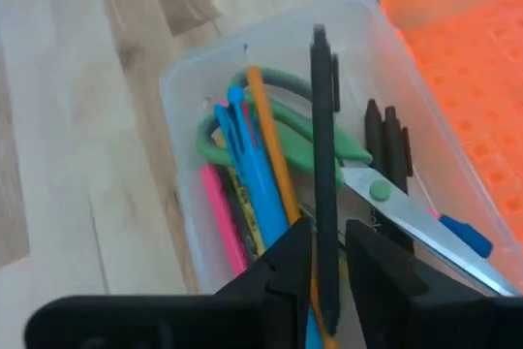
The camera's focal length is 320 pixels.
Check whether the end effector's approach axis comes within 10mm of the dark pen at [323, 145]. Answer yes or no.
no
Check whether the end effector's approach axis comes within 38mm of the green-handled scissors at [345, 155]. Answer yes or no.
yes
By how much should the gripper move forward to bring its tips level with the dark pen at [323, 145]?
1.7cm
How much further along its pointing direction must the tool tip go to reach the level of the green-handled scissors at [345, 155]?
5.7cm
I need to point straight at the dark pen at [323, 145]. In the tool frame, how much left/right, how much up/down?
0.2cm left, then 2.6cm up
